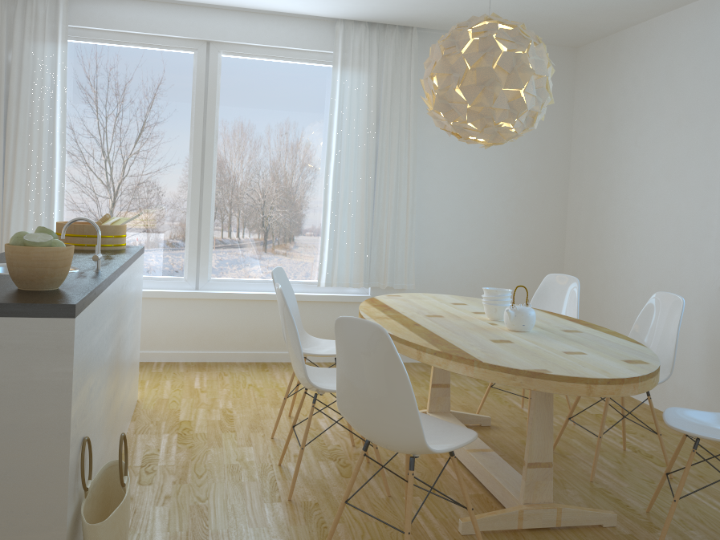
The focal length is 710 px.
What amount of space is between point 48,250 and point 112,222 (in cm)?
201

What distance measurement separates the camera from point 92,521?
7.91 ft

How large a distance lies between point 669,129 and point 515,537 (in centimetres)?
312

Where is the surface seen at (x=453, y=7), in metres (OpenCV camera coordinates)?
(0.66, -1.86, 4.92)

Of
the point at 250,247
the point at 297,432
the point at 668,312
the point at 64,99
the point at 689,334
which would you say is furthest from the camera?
the point at 250,247

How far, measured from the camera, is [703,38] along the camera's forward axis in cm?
442

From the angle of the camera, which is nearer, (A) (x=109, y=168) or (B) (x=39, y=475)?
(B) (x=39, y=475)

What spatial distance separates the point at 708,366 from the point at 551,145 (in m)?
2.35

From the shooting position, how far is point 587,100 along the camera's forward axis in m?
5.77

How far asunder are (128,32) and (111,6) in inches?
8.2

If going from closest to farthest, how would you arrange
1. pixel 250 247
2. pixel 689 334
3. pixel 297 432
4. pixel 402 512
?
pixel 402 512
pixel 297 432
pixel 689 334
pixel 250 247

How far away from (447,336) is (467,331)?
7.2 inches

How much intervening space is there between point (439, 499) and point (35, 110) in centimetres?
387

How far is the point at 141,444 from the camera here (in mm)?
3671

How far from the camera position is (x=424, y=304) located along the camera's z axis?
4.05 m

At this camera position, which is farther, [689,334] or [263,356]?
[263,356]

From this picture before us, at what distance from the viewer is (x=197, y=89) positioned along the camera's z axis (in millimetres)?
5371

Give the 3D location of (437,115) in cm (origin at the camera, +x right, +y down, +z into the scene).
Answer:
(37, -74, 335)

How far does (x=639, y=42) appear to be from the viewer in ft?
16.7

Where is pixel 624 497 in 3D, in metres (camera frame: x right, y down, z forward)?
(1.21, 1.04, 3.32)

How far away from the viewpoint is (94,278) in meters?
2.63

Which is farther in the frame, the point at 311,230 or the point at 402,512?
the point at 311,230

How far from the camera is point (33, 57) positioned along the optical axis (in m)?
4.99
